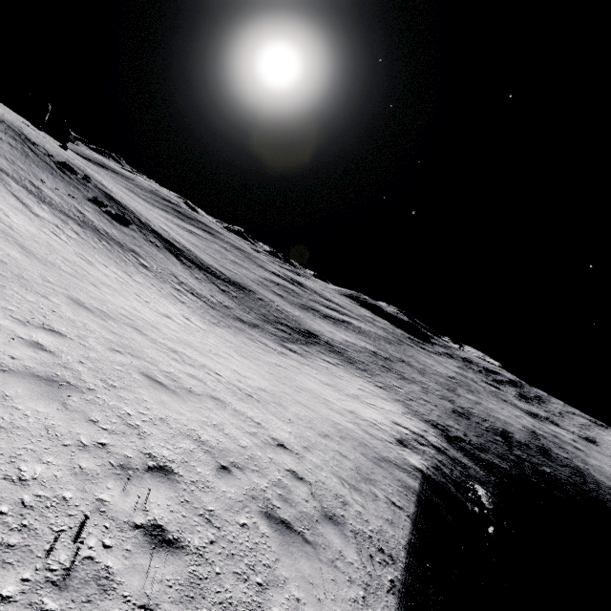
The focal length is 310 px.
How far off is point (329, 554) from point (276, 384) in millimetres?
10563

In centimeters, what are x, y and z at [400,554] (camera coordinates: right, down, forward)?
(223, 584, 718)

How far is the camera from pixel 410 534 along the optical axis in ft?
28.7

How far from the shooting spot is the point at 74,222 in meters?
22.6

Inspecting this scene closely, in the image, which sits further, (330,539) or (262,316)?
(262,316)

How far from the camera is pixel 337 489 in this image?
8047mm

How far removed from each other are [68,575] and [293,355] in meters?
28.0

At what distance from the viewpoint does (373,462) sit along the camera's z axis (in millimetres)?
12500

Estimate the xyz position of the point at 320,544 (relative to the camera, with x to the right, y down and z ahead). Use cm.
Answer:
(26, 428, 547)

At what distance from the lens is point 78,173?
3584 centimetres

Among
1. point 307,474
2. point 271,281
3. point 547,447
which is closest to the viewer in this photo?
point 307,474

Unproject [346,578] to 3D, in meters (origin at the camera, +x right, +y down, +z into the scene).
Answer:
(0.68, 4.58, 5.13)

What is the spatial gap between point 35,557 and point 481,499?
24.5m

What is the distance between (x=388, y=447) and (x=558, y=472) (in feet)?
139

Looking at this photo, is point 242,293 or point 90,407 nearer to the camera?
point 90,407

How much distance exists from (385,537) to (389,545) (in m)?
0.22

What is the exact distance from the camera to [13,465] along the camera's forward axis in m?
3.12

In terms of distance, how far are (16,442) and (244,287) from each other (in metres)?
46.7

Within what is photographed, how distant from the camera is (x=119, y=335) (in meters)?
8.67

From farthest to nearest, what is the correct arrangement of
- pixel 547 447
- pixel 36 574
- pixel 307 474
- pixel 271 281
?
pixel 271 281, pixel 547 447, pixel 307 474, pixel 36 574

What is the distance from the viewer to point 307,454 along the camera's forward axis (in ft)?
28.9

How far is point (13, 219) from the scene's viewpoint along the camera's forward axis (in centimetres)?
1403

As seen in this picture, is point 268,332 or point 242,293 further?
point 242,293
